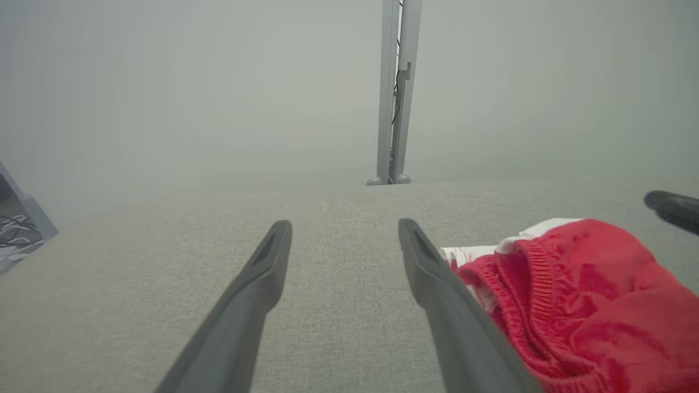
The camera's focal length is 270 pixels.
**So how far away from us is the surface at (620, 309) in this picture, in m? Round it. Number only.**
0.15

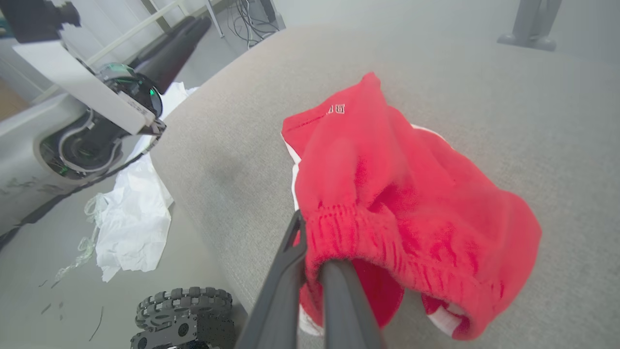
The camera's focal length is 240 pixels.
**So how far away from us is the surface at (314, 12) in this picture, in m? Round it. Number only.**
0.90

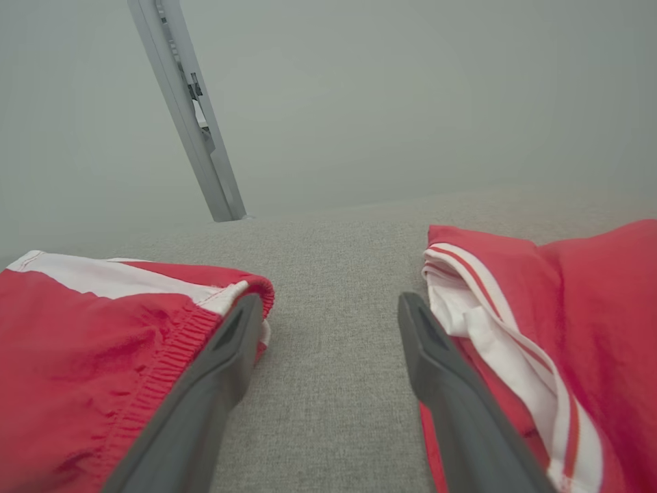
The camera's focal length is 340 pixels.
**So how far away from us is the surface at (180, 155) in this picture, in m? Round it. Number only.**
0.66

